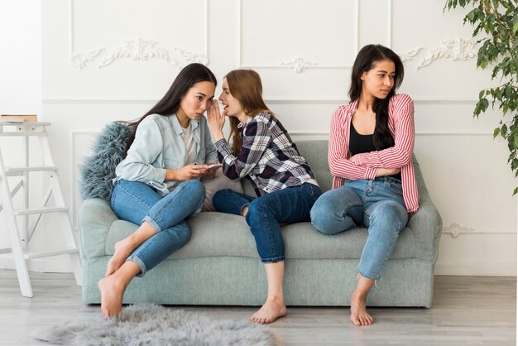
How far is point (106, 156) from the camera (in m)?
3.180
